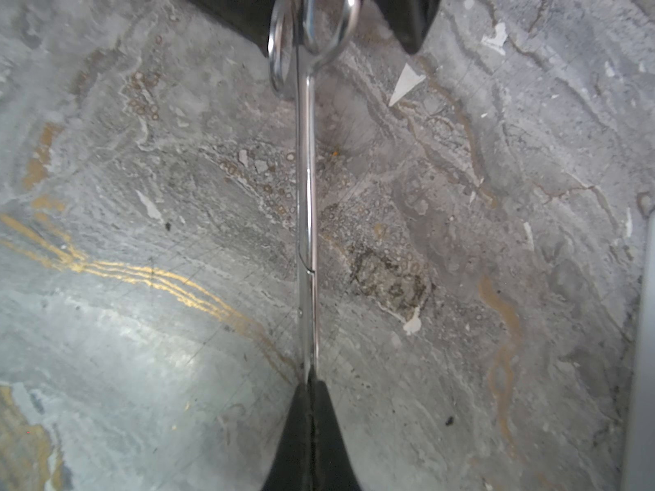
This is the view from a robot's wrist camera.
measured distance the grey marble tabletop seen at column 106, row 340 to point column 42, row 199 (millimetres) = 51
